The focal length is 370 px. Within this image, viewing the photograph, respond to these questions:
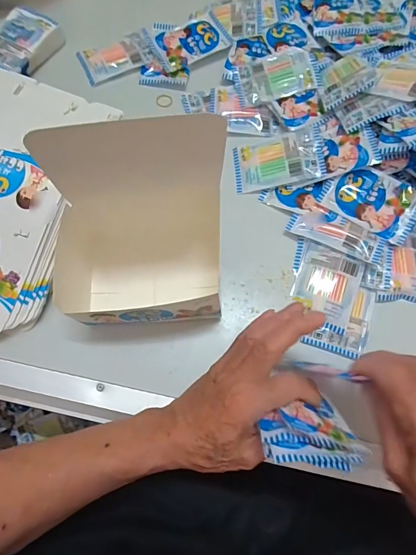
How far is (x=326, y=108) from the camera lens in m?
0.438

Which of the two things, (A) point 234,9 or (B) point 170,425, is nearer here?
(B) point 170,425

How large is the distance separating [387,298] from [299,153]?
190mm

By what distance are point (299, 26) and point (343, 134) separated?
0.201 m

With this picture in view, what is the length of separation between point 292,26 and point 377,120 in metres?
0.204

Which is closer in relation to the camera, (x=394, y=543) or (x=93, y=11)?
(x=394, y=543)

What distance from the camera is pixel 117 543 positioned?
1.192 feet

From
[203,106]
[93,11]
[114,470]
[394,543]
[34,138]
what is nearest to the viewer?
[34,138]

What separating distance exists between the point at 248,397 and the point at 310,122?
330 mm

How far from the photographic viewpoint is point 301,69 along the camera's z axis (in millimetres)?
462

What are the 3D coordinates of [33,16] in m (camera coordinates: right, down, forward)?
(-0.235, -0.350, 0.503)

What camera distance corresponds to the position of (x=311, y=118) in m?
0.447

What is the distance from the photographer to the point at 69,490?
0.941 ft

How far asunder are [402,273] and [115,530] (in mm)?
395

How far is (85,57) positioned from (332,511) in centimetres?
62.6

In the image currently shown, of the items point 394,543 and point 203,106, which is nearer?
point 394,543

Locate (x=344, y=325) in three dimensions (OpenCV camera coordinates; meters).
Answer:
(0.142, 0.050, 0.386)

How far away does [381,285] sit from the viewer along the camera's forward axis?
0.397 m

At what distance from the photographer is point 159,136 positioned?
27.4cm

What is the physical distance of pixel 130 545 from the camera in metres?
0.365

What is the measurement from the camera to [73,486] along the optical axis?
0.945ft

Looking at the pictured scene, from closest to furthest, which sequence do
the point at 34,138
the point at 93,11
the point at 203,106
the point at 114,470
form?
1. the point at 34,138
2. the point at 114,470
3. the point at 203,106
4. the point at 93,11

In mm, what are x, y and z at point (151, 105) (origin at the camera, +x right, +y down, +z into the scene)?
(-73, -224, 486)
